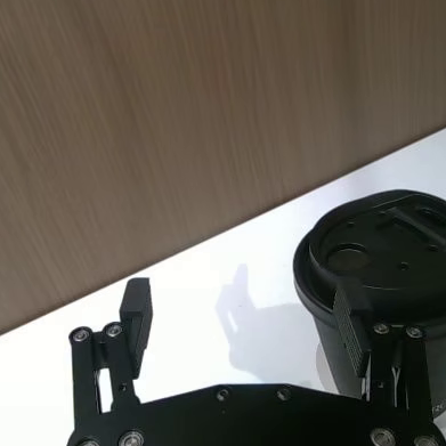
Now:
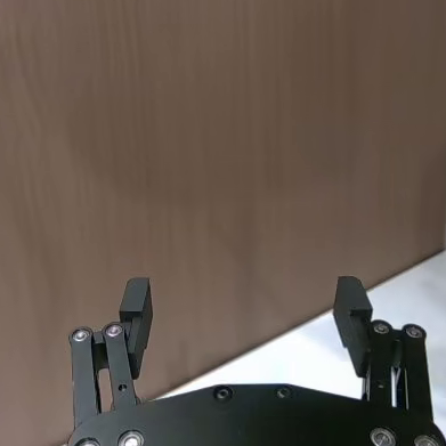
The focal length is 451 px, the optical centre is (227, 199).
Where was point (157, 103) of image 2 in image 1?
out of view
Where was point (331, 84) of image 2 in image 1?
out of view
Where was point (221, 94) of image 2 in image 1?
out of view
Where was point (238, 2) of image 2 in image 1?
out of view
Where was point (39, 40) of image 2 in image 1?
out of view
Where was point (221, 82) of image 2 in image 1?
out of view
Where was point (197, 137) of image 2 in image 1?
out of view
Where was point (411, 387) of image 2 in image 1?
on the gripper
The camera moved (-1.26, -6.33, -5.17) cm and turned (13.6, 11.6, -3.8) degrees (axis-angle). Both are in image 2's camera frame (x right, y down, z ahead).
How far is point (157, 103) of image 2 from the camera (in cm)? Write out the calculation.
Match in image 1: out of view, so can't triangulate
Depth ~ 34.2 cm
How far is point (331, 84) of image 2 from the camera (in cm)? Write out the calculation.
Match in image 1: out of view, so can't triangulate
Depth ~ 45.8 cm
